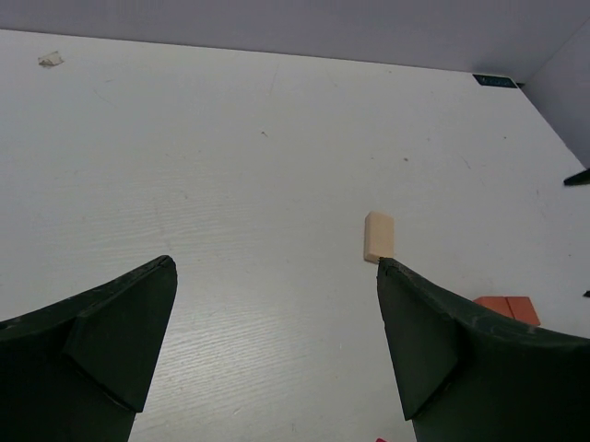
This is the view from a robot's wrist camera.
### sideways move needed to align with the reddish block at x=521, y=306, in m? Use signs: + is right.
0.235

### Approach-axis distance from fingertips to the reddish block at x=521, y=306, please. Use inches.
3.2

